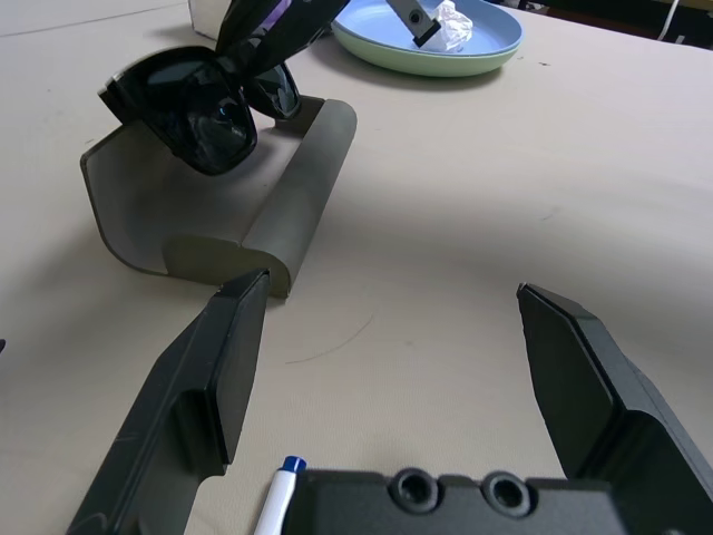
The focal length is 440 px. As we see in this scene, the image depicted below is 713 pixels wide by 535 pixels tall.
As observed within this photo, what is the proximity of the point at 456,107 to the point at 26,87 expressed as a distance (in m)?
0.33

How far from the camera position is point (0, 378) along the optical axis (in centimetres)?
16.2

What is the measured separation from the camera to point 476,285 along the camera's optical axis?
0.702 feet

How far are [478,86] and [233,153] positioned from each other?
27.3cm

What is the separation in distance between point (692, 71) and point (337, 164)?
18.13 inches

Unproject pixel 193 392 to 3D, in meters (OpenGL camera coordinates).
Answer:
(-0.029, -0.022, -0.078)

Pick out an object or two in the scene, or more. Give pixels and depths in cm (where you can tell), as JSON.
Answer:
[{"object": "open grey glasses case", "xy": [308, 184]}, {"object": "green plate", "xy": [440, 60], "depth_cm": 37.3}]

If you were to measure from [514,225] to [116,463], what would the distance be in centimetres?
22.9

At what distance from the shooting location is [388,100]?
358 mm

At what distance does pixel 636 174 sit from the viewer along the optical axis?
0.30 meters

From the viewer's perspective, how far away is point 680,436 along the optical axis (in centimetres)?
7.2

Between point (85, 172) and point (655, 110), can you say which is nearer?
point (85, 172)

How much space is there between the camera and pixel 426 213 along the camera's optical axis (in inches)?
9.91

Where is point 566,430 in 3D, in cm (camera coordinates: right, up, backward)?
(4.6, -3.5, -9.5)

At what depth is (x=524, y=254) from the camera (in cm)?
23.3

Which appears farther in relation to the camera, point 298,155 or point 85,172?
point 298,155

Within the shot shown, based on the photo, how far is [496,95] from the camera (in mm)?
384
